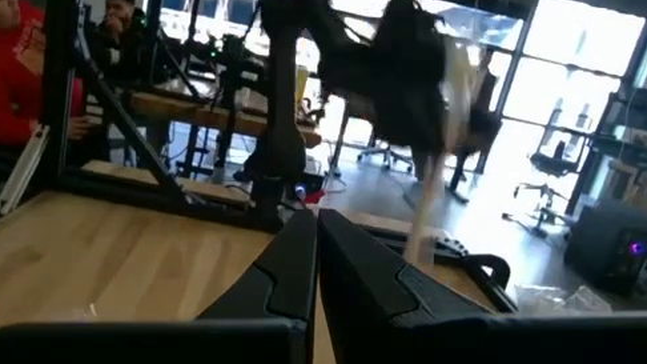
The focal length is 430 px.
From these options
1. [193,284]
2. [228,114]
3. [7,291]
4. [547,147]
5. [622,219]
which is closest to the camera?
[7,291]

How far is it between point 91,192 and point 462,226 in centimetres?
335.7

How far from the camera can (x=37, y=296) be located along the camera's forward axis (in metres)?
0.43

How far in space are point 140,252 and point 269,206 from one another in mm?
234

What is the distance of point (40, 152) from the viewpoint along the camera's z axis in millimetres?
624

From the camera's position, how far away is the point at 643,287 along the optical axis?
3.12 metres

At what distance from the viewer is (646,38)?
4.06 meters

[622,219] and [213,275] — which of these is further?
[622,219]

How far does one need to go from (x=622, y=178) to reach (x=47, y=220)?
410.5 centimetres

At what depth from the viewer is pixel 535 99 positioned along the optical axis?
172.44 inches

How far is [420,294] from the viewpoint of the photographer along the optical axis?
67mm

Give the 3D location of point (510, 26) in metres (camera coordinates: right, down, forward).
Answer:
(1.760, -1.479, 4.177)

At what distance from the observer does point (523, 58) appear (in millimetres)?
4261

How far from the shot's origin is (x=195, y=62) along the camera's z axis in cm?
184.0

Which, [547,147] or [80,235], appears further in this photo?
[547,147]

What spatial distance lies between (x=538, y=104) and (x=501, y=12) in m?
0.97

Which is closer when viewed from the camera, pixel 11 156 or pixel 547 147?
pixel 11 156

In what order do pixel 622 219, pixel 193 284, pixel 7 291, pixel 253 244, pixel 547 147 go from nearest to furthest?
pixel 7 291 → pixel 193 284 → pixel 253 244 → pixel 622 219 → pixel 547 147

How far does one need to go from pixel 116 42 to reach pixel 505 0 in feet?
12.22

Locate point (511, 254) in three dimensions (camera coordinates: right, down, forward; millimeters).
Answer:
(1352, 516, 3296)

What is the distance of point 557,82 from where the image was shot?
4303mm

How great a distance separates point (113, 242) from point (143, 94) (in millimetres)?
1256

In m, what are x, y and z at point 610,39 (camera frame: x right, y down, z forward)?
(2.632, -1.319, 4.146)
